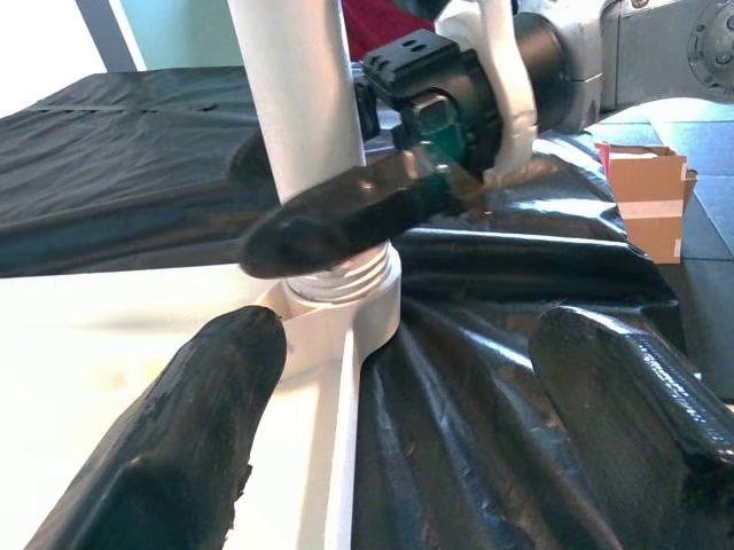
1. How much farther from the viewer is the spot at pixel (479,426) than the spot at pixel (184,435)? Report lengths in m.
The spot at pixel (479,426) is more remote from the camera than the spot at pixel (184,435) by 0.118 meters.
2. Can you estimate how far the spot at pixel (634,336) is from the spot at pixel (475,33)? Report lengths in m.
As the crow flies, the spot at pixel (475,33) to the spot at pixel (634,336) is 0.115 meters.
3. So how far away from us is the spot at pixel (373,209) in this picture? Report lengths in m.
The z-distance from the camera to the spot at pixel (373,209) is 0.135 meters.
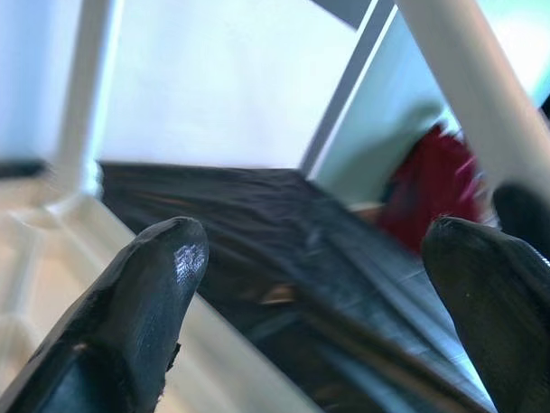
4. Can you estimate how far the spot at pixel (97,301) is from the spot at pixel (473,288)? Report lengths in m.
As the crow flies, the spot at pixel (473,288) to the spot at pixel (97,301) is 0.073 meters.
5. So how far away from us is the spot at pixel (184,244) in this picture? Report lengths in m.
The z-distance from the camera to the spot at pixel (184,244) is 0.088 meters.
